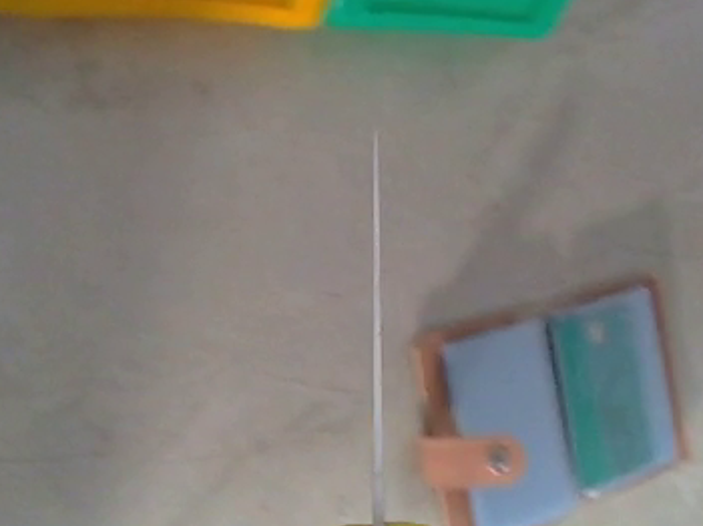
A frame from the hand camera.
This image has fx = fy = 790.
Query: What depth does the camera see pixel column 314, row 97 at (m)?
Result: 0.344 m
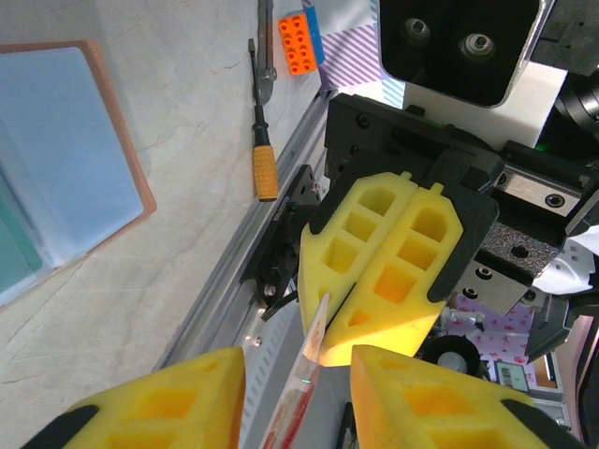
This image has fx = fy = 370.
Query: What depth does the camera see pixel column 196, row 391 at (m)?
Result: 0.069 m
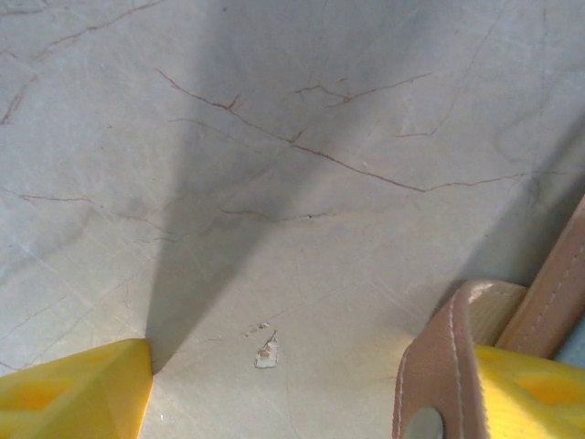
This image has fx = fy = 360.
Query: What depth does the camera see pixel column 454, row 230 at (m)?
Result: 0.080 m
